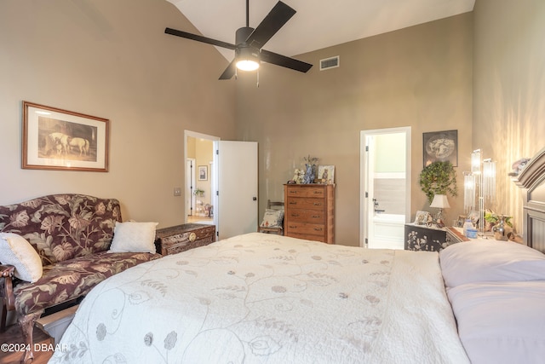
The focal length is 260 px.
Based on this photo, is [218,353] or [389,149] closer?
[218,353]

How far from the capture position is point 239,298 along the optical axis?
119 cm

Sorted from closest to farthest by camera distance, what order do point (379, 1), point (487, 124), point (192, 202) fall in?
point (487, 124)
point (379, 1)
point (192, 202)

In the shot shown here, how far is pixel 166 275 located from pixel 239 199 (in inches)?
140

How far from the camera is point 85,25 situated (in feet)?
9.66

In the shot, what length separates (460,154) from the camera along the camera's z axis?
3688mm

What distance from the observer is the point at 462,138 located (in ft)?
12.0

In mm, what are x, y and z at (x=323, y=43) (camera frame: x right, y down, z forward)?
(862, -2348, 4508)

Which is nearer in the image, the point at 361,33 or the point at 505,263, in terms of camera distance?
the point at 505,263

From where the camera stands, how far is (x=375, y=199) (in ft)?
20.0

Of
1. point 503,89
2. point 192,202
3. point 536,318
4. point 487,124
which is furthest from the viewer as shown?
point 192,202

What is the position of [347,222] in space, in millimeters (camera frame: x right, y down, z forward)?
(1264, 685, 4441)

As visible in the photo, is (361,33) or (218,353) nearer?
(218,353)

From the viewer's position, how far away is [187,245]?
354 centimetres

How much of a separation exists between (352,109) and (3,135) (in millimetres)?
4311

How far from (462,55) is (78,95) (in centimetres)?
487

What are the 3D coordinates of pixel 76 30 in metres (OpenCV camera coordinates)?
(-2.12, -1.64, 2.86)

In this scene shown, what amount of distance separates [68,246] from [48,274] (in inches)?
19.4

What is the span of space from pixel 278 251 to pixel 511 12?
285 cm

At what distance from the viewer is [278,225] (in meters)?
4.66

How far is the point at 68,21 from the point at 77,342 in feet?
10.3

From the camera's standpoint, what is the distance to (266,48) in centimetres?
468

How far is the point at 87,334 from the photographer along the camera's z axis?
1.29 meters
